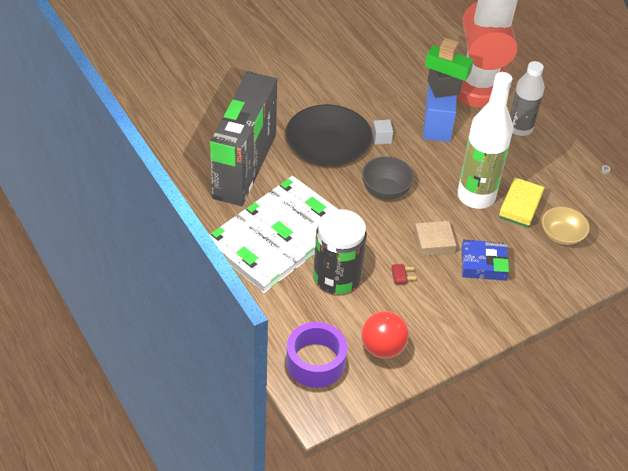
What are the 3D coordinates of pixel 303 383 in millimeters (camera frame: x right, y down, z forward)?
(-18, 248, 1835)

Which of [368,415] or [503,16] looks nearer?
[368,415]

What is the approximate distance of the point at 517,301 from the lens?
1.974 metres

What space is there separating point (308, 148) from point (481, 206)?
36.6 cm

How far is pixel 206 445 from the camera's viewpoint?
6.300ft

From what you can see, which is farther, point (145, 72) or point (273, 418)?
point (273, 418)

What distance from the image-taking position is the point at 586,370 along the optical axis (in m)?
2.693

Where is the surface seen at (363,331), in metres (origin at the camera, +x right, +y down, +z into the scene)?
(0.083, 0.163, 1.857)

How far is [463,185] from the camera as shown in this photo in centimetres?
209.8

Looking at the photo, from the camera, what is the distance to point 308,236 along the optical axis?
2.026 metres

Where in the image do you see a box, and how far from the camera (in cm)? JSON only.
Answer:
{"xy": [243, 138], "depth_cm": 199.5}

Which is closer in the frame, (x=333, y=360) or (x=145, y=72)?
(x=333, y=360)

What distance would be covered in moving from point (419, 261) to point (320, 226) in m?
0.241

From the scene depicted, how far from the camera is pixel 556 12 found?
361.7 cm

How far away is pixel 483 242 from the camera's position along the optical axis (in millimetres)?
2027

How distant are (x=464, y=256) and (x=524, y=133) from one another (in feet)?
1.263

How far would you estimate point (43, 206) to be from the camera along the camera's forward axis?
2500 millimetres

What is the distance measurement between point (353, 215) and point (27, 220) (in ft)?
3.934
